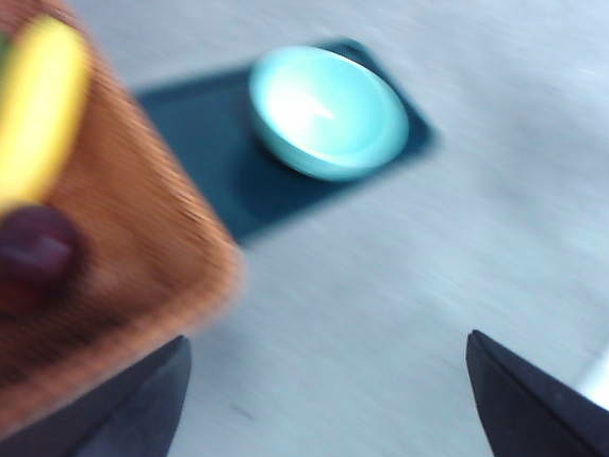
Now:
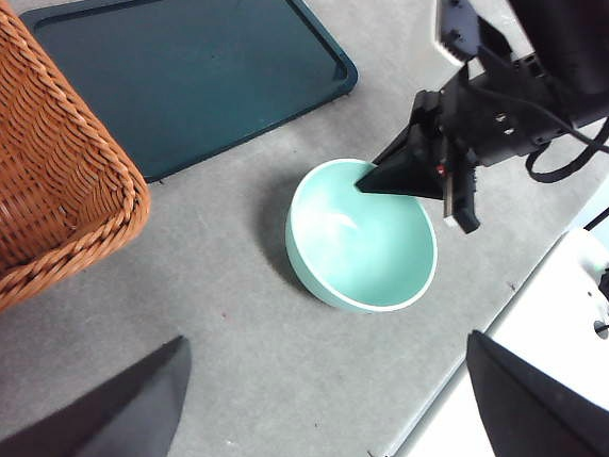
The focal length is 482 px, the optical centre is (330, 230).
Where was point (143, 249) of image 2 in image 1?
[229, 314]
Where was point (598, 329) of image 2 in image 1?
out of view
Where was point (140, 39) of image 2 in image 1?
[230, 111]
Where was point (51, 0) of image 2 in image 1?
[154, 77]
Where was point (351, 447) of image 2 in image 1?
out of view
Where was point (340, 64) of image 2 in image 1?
[416, 127]
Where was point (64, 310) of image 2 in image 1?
hidden
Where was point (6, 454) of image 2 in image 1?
on the gripper
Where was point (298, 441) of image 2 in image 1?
out of view
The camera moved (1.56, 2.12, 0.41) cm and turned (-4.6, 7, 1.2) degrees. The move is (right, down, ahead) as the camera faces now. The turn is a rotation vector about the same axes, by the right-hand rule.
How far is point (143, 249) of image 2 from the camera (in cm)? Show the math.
In image 1: (229, 314)
Lens distortion: small
With the camera's turn undone = (229, 314) rotated by (4.6, -7, -1.2) degrees = (169, 279)
Shift in y = 279 − 249 = 30 px
Pixels from centre = 279 − 230 = 49 px
Depth = (focal length × move down − pixels from centre × move ahead) ÷ shift = (482 × 2.12 − 49 × 0.41) ÷ 30 = (1021.84 − 20.09) ÷ 30 = 1001.75 ÷ 30 = 33.4 cm
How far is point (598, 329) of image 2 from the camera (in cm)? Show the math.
In image 1: out of view, so can't triangulate
Depth ≈ 48.7 cm
